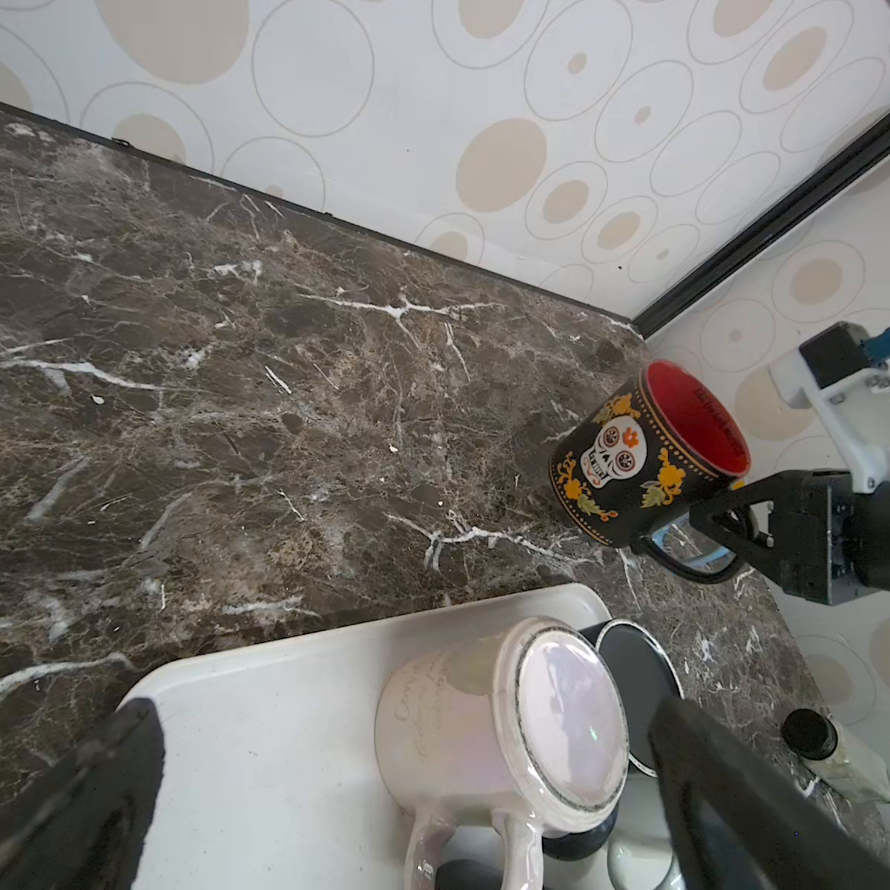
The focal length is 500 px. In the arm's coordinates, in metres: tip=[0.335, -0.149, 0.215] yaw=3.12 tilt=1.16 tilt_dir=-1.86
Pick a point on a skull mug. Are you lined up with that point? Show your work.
Skull mug: pixel (629, 462)
Spot straight below the gripper: (185, 790)
Offset right in the picture ≈ 0.244 m
Offset up in the picture ≈ 0.188 m
Picture right, in the arm's axes = (cos(yaw), sin(yaw)) = (cos(3.12), sin(3.12)) = (-1.000, 0.022)
Picture up, in the arm's axes = (-sin(yaw), cos(yaw)) = (-0.022, -1.000)
Move = offset right × picture right + offset up × picture up = 0.244 × (-1.000, 0.022) + 0.188 × (-0.022, -1.000) = (-0.248, -0.183) m
Target = tip + move = (0.335, -0.149) + (-0.248, -0.183) = (0.087, -0.332) m
Length of the move = √((-0.248)² + (-0.183)²) = 0.308 m
Lined up (within 0.02 m)? 0.308 ≥ 0.02, so no
